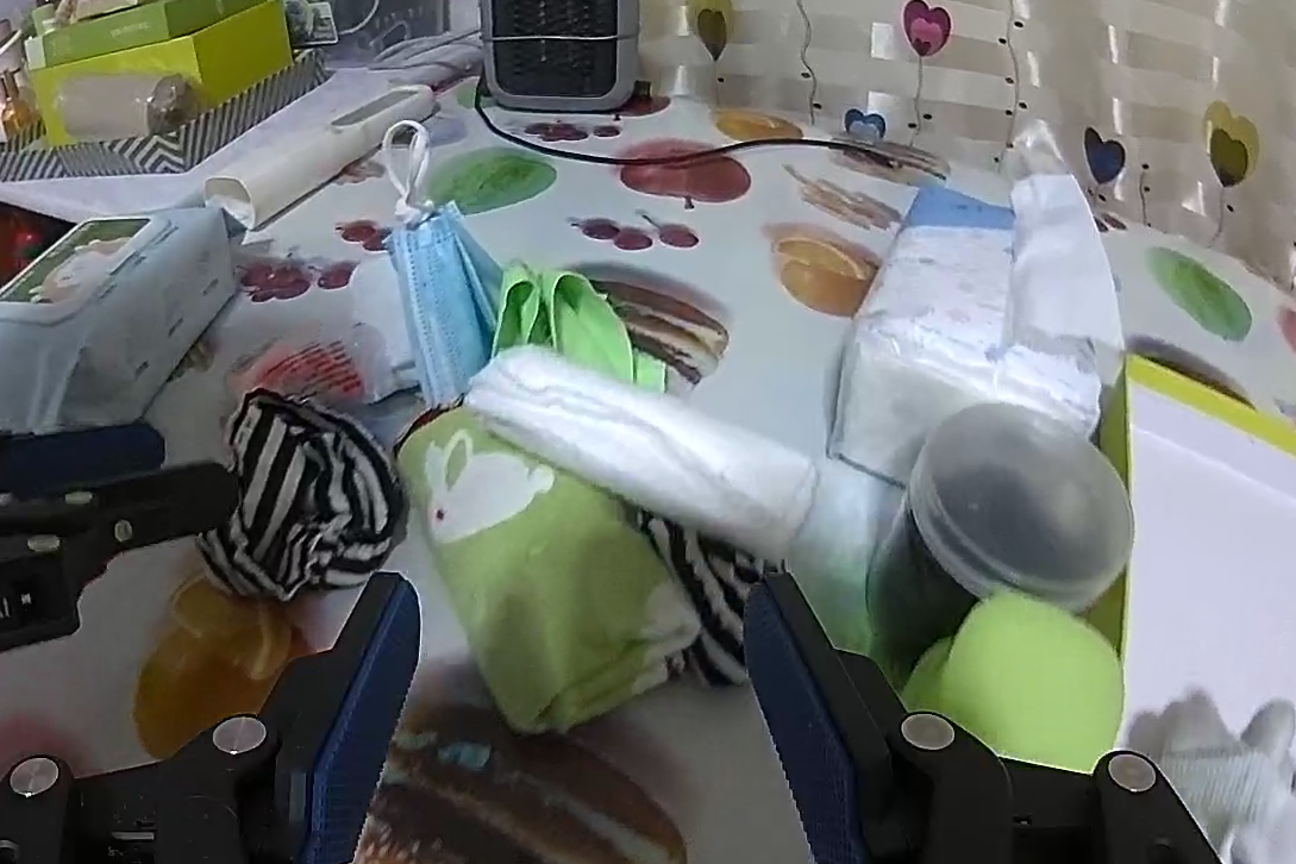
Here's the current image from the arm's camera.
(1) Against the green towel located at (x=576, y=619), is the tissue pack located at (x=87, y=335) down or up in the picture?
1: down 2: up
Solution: 2: up
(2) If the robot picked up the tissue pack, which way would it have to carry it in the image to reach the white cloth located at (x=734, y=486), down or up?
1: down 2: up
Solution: 1: down
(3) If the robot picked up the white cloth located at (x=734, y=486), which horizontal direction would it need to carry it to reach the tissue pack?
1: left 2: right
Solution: 1: left
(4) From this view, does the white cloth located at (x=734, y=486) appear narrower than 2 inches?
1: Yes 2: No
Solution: 1: Yes
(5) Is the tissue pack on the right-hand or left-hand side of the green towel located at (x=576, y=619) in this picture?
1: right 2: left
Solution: 2: left
